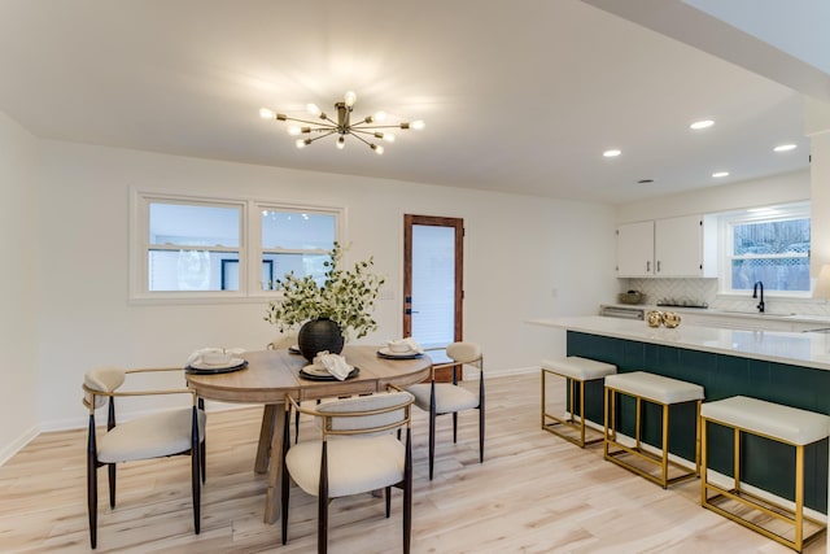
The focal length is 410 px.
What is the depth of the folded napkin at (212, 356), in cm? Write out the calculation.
Edge pixels: (186, 361), (243, 359)
Real span: about 33.9 cm
Span in the image = sqrt((243 - 186)^2 + (361 - 359)^2) = 57 px
Distance from the camera = focal length * real span / span in the image = 410 * 33.9 / 57 = 243.8 cm
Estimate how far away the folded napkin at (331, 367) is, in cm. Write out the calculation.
Edge pixels: (317, 353), (352, 371)
Real span: about 21.4 cm
Span in the image = sqrt((352 - 317)^2 + (371 - 353)^2) = 39 px
Distance from the camera = focal length * real span / span in the image = 410 * 21.4 / 39 = 225.0 cm
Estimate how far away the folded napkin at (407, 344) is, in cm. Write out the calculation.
Edge pixels: (386, 349), (422, 349)
Real span: about 24.8 cm
Span in the image = 422 - 386 = 36 px
Distance from the camera = focal length * real span / span in the image = 410 * 24.8 / 36 = 282.4 cm
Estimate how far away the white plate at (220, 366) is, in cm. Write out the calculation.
Edge pixels: (187, 367), (246, 360)
Real span: about 34.1 cm
Span in the image = sqrt((246 - 187)^2 + (367 - 360)^2) = 59 px
Distance from the camera = focal length * real span / span in the image = 410 * 34.1 / 59 = 237.0 cm
